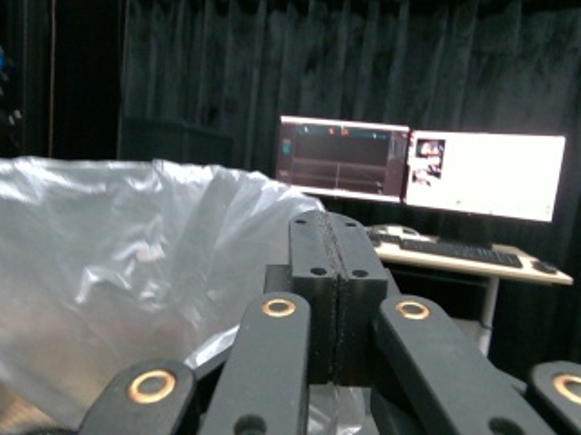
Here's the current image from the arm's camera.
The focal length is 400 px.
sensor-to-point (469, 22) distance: 6.0 ft.
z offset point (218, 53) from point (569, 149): 1.1 ft.
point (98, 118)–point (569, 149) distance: 6.6 ft.
